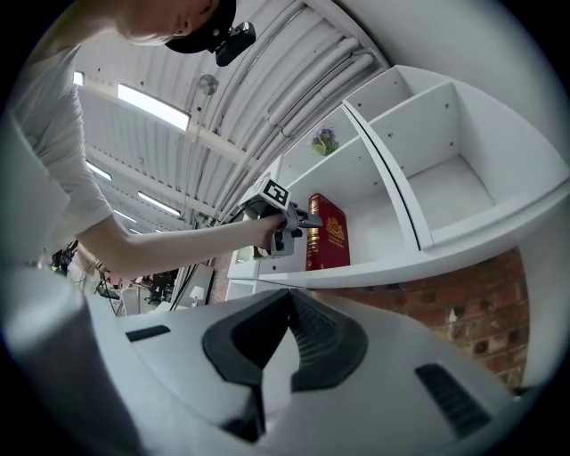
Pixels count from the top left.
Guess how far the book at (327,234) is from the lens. 0.396 m
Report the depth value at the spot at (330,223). 0.428 m
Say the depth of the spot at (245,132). 1.495 m
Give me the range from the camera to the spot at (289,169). 0.694 m
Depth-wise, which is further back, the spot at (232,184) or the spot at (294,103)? The spot at (232,184)
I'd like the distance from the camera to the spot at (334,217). 0.457 m
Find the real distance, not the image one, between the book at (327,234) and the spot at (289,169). 0.457 m
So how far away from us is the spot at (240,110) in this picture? 1.251 m
